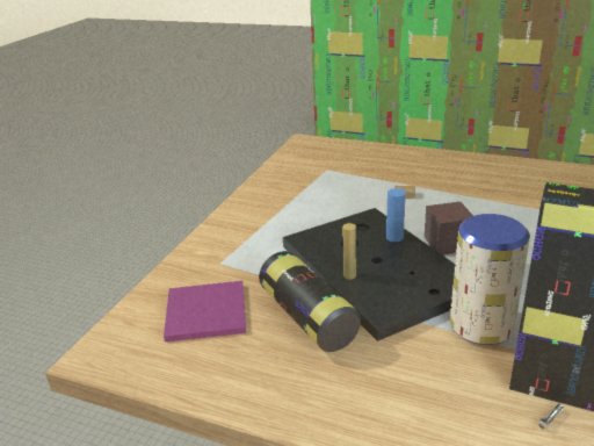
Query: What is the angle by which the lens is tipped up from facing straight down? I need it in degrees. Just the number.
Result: 60
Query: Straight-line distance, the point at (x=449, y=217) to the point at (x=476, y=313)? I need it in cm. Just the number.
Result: 18
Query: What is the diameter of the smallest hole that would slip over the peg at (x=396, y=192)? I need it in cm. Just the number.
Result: 2
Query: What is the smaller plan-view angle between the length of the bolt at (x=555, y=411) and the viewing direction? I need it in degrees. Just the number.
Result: 50
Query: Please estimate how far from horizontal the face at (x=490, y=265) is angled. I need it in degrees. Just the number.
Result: 90
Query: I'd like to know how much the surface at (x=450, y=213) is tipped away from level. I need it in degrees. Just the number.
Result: 0
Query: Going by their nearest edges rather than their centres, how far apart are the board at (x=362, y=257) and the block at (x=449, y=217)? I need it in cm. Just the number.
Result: 1
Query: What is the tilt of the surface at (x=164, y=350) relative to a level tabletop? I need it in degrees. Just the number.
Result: 0
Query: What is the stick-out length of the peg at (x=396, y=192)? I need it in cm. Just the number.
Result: 6
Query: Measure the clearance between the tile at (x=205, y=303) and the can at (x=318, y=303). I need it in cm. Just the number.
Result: 2
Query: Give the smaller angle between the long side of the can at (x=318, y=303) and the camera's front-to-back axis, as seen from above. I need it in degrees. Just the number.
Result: 29
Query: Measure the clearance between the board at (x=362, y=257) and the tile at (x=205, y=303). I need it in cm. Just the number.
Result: 8
